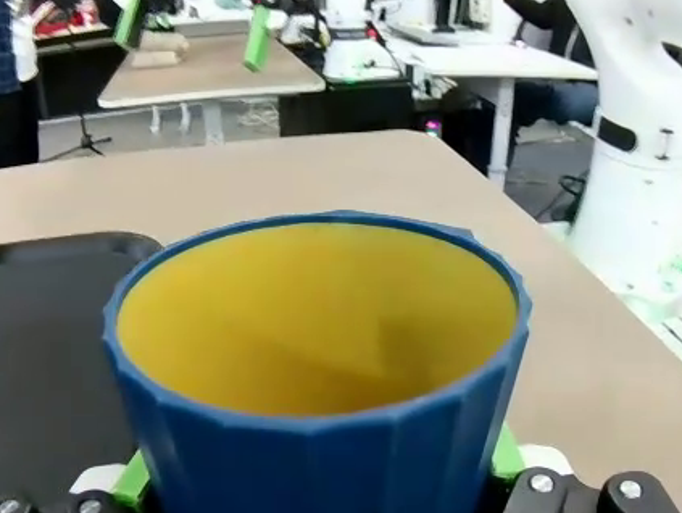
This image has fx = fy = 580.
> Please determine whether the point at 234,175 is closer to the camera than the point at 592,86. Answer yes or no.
Yes
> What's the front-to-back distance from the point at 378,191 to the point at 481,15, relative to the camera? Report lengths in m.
4.14m
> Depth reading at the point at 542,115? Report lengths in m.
2.15m
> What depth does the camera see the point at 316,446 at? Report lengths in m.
0.07m
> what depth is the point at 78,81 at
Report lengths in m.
4.08m
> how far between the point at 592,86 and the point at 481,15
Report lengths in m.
2.96m
